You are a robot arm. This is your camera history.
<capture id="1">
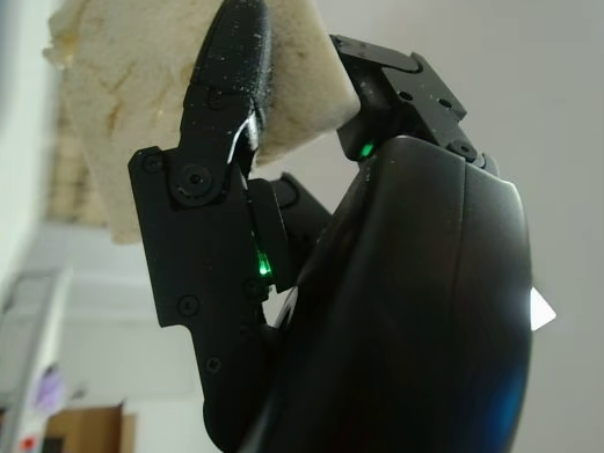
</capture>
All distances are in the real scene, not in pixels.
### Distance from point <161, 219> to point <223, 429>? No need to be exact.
47 mm

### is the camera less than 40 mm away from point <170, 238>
no

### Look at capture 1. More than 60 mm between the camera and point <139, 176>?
yes

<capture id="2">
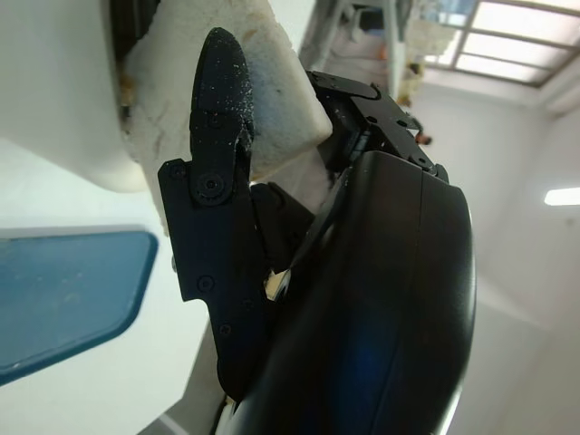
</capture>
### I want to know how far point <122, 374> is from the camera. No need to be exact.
466 mm

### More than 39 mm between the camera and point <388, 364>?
yes

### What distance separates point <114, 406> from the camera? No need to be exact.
482 mm

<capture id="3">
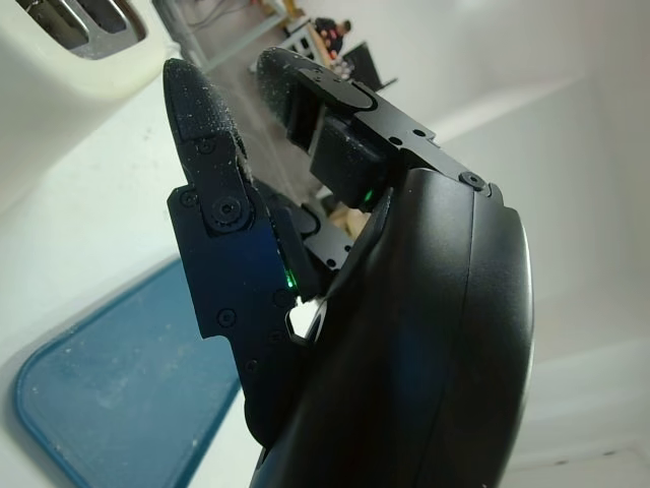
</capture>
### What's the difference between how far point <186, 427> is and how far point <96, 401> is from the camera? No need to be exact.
60 mm

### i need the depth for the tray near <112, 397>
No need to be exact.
248 mm

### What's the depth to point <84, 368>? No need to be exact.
238 mm

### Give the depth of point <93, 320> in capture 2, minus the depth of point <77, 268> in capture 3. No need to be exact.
101 mm

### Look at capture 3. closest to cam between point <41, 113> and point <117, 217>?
point <41, 113>

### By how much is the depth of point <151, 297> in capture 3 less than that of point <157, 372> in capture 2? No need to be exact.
246 mm

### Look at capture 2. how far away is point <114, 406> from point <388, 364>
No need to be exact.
621 mm

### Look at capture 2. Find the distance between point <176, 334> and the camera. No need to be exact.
567 mm

